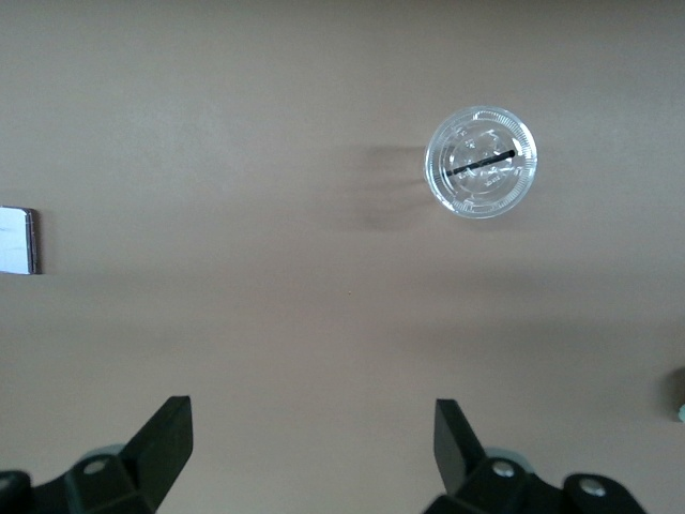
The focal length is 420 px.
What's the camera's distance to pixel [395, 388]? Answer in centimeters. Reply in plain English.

55.6 cm.

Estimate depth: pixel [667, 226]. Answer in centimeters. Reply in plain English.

I'd say 50.8 cm.

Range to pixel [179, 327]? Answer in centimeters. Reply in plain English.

Approximately 55.3 cm.

